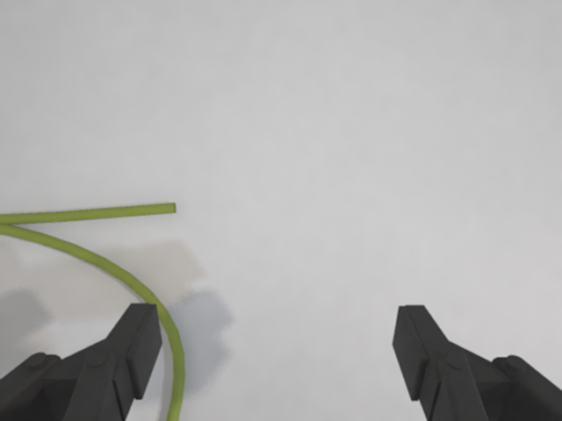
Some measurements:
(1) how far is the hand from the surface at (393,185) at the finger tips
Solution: about 11.0 cm
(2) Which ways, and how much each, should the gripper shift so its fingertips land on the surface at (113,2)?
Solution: left: 9.0 cm, then up: 9.6 cm, then forward: 14.7 cm
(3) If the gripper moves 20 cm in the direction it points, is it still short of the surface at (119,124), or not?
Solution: no
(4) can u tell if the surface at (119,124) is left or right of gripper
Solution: left
